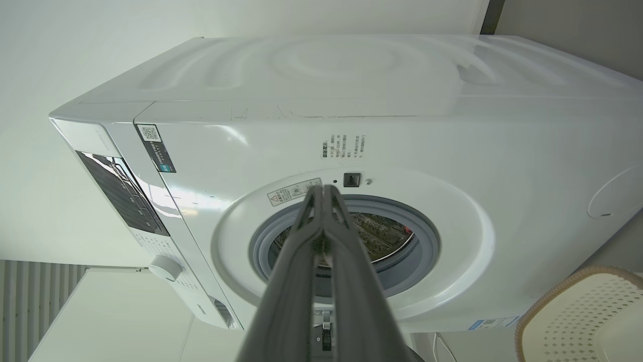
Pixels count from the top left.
which of the point at (161, 186) and the point at (382, 111) does the camera see from farther away point at (161, 186)
I need to know: is the point at (452, 278) over 0.2 meters from the camera? Yes or no? yes
Which one is farther, camera-wise: the point at (498, 227) or the point at (518, 38)? point at (518, 38)
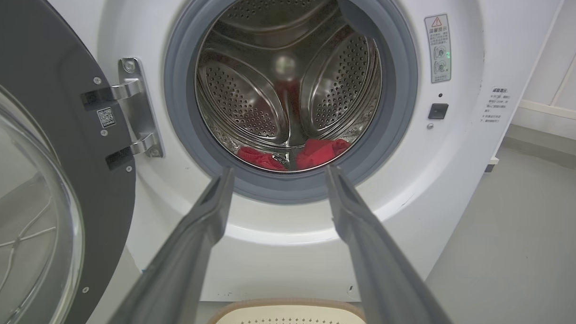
which of the point at (103, 286) and the point at (346, 72) does the camera see from farther away point at (346, 72)
I need to know: is the point at (392, 63) over 0.64 meters from the camera? Yes or no? no
Which one is farther, camera-wise: the point at (224, 211) or the point at (418, 97)? point at (418, 97)
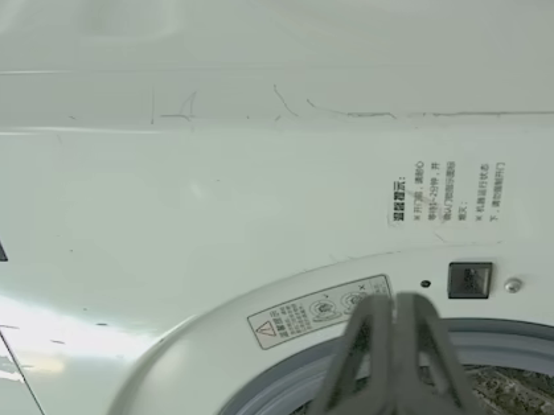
which of the point at (82, 266) and the point at (315, 161) does the camera see from farther away point at (82, 266)
I need to know: is the point at (146, 389) over 0.2 meters from the camera? Yes or no? yes
Which one is farther, camera-wise: the point at (288, 368) or the point at (481, 264)? point at (288, 368)
